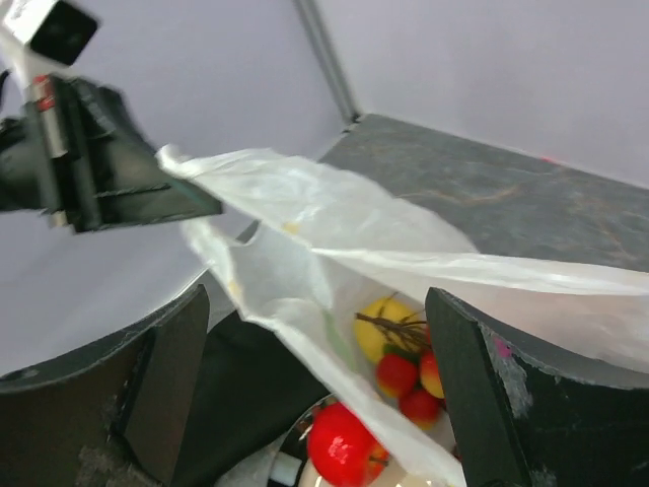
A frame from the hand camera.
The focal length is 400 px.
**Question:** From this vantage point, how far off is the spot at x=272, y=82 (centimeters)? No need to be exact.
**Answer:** 71 centimeters

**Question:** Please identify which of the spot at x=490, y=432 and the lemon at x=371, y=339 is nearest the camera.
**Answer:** the spot at x=490, y=432

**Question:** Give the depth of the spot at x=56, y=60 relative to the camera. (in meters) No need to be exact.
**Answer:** 0.27 meters

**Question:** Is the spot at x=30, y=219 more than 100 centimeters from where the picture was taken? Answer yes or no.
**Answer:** no

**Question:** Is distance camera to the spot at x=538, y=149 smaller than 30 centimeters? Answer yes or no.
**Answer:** no

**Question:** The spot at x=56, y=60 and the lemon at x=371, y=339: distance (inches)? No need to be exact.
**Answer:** 13 inches

